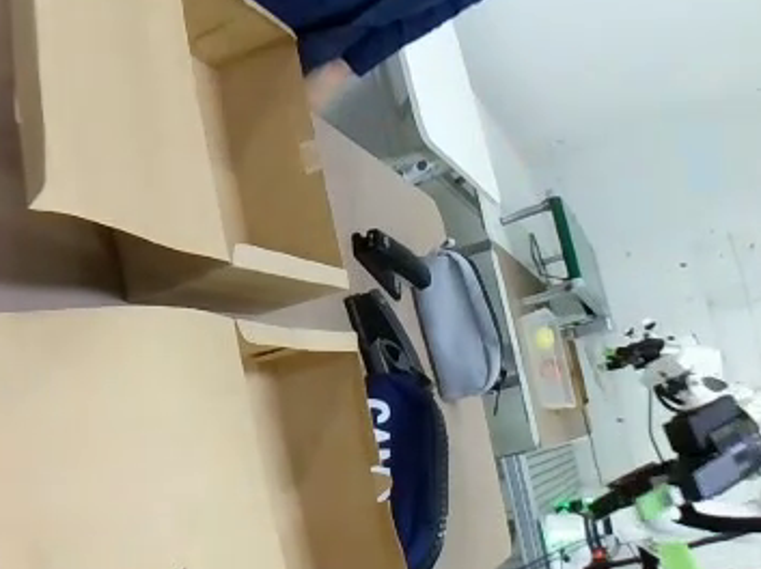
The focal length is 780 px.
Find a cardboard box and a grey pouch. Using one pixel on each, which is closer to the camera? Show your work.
Cardboard box: pixel (164, 110), depth ≈ 42.9 cm
Grey pouch: pixel (460, 326), depth ≈ 112.8 cm
Compare the depths: 42.9 < 112.8
Answer: cardboard box
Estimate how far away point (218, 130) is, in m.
0.663
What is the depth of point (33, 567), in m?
0.284
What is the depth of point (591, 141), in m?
3.535
